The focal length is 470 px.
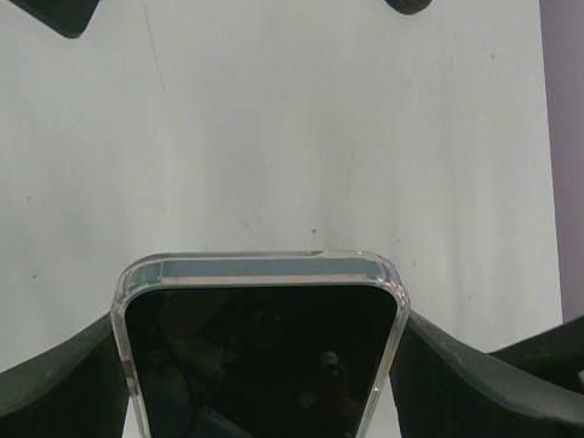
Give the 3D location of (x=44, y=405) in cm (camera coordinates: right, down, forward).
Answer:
(-4.6, 3.5, 8.4)

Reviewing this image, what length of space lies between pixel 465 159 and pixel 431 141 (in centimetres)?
7.1

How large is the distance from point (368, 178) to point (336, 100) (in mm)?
78

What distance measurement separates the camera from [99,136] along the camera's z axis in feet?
0.932

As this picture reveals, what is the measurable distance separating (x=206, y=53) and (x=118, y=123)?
8.9 cm

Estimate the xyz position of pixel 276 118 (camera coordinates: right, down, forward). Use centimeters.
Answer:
(-1.2, -7.9, 38.1)

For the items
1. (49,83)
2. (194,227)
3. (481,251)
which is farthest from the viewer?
(481,251)

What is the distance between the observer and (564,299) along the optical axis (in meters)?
0.795

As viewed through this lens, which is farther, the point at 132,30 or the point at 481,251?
the point at 481,251

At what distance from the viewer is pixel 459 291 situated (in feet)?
1.785

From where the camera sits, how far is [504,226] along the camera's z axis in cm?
62.9

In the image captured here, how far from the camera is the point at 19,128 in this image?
0.254 metres

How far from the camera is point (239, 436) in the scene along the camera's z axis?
0.138 meters

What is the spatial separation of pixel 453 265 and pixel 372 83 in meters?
0.222

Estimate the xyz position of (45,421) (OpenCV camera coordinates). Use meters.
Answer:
(-0.046, 0.038, 0.084)

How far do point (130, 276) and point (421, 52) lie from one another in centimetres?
49.2

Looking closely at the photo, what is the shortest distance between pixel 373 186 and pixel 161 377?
359mm

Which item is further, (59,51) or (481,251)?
(481,251)

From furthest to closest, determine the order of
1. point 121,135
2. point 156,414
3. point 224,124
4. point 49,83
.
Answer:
1. point 224,124
2. point 121,135
3. point 49,83
4. point 156,414

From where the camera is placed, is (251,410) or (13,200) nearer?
(251,410)

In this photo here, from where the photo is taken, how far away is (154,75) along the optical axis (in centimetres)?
31.3

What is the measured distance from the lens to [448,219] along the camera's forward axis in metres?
0.540

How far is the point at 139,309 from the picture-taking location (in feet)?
0.358
